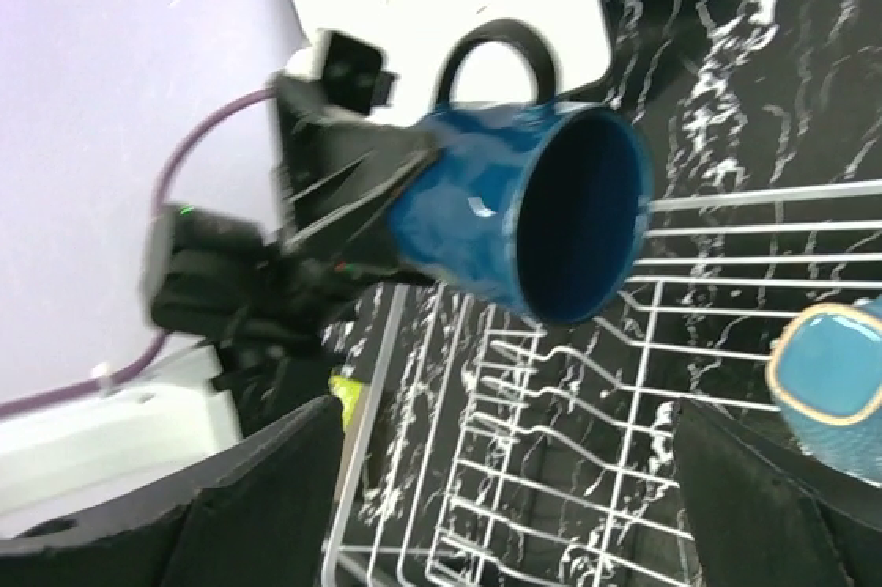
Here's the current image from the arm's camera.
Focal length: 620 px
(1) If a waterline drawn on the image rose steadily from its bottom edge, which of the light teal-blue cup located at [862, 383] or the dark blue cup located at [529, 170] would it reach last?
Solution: the dark blue cup
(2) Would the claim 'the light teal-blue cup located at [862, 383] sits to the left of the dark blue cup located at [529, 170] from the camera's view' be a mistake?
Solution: yes
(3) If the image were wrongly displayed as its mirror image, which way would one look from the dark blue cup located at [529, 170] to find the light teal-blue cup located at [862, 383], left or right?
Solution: left
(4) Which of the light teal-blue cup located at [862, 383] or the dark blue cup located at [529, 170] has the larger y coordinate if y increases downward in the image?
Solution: the light teal-blue cup
